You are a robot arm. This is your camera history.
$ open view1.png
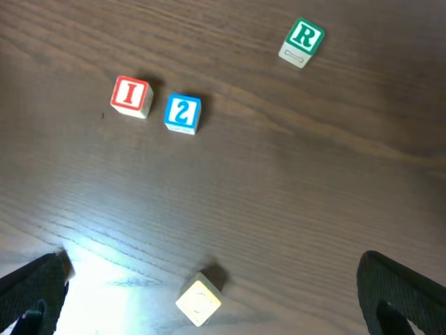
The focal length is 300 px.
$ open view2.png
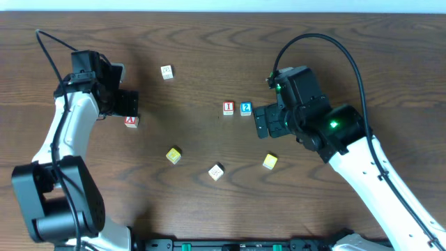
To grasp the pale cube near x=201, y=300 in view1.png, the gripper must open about 4 centimetres.
